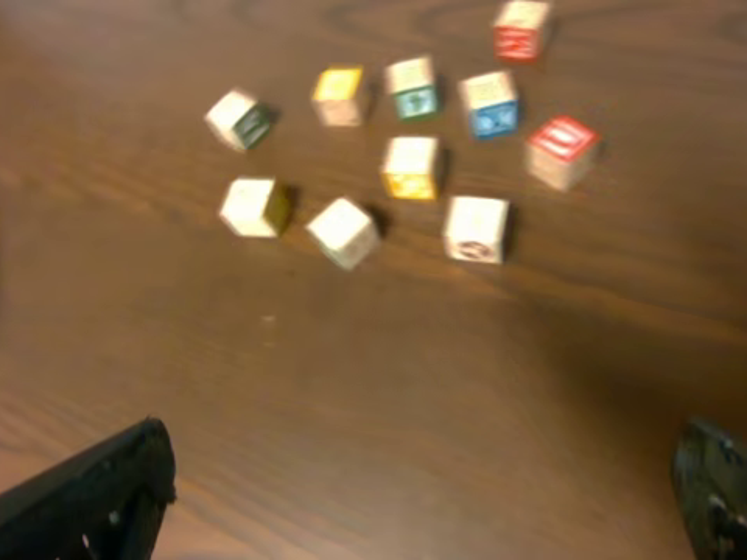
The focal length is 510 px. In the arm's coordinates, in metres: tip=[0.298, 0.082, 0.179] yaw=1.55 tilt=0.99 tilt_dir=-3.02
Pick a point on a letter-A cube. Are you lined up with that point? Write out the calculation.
Letter-A cube: pixel (341, 227)
Where the gripper would land if it went straight down: (488, 538)
Gap right in the image ≈ -0.078 m
Gap up in the image ≈ 0.172 m
Image right, in the arm's axes = (cos(yaw), sin(yaw)) = (cos(1.55), sin(1.55)) = (0.021, 1.000)
Image up, in the arm's axes = (-sin(yaw), cos(yaw)) = (-1.000, 0.021)
Move = gap right * image right + gap up * image up = -0.078 * (0.021, 1.000) + 0.172 * (-1.000, 0.021) = (-0.174, -0.074) m
New position = tip + move = (0.298, 0.082) + (-0.174, -0.074) = (0.124, 0.008) m
Length of the move = sqrt((-0.174)^2 + (-0.074)^2) = 0.189 m
Lined up (within 0.02 m)? 0.189 >= 0.02, so no
